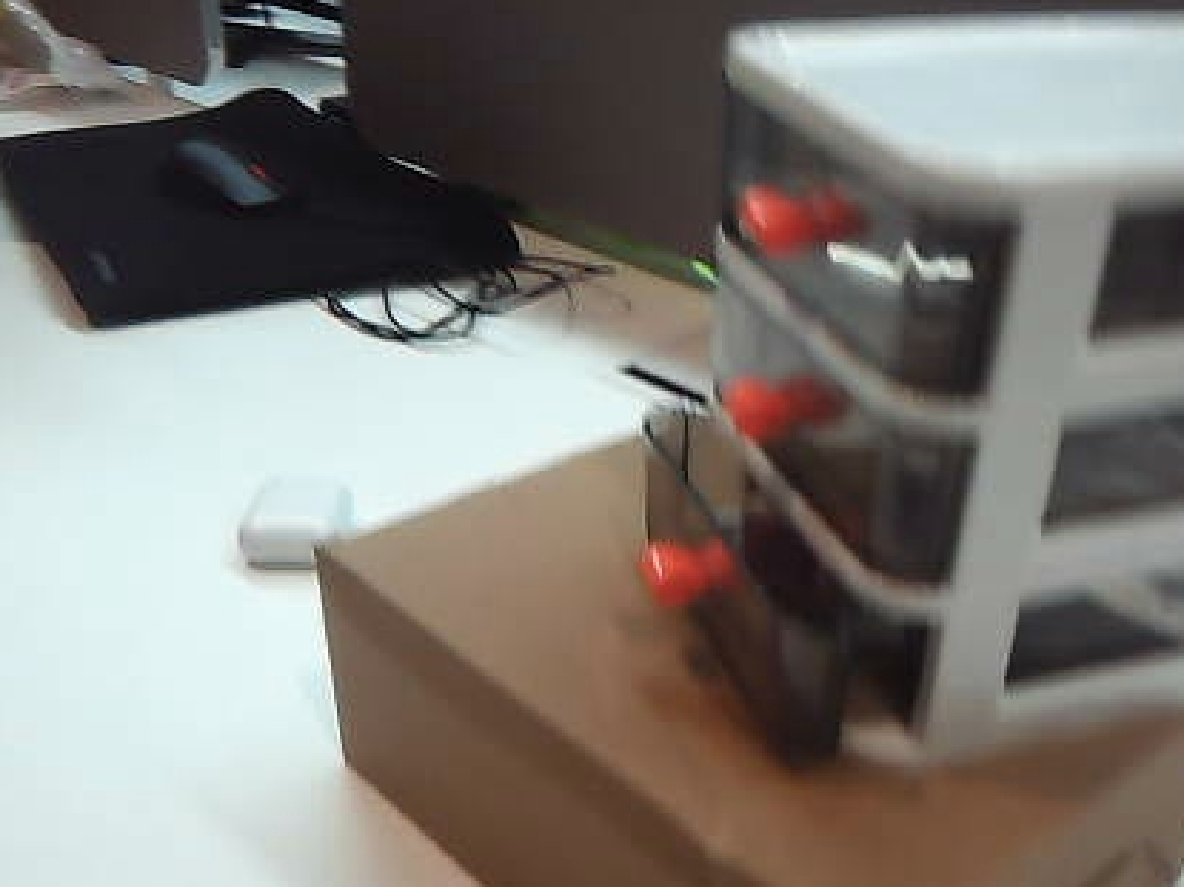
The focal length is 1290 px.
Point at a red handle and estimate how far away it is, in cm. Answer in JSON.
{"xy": [680, 574], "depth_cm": 36.0}
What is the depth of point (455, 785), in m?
0.405
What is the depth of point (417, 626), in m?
0.385
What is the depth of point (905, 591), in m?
0.309
